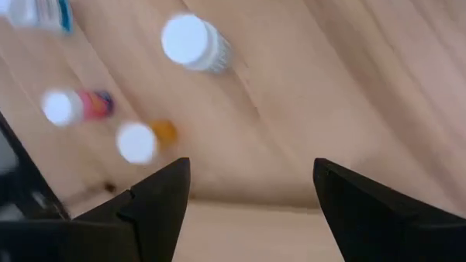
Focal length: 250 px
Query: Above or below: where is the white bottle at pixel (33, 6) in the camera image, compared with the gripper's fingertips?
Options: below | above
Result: above
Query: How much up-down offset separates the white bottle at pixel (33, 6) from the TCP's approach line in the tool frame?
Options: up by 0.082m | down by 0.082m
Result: up by 0.082m
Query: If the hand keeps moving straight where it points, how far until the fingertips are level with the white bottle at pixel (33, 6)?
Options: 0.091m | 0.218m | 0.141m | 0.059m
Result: 0.218m
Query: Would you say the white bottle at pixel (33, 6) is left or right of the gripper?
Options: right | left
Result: left
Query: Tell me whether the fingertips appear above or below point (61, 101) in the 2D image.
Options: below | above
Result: below
